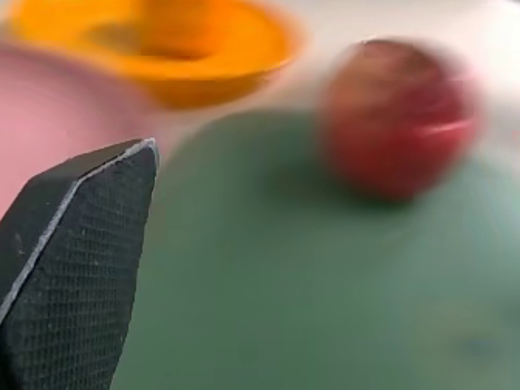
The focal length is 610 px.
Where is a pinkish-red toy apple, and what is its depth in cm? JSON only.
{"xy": [401, 109], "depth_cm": 27.2}
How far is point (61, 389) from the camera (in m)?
0.065
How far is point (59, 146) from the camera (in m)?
0.289
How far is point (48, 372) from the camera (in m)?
0.063
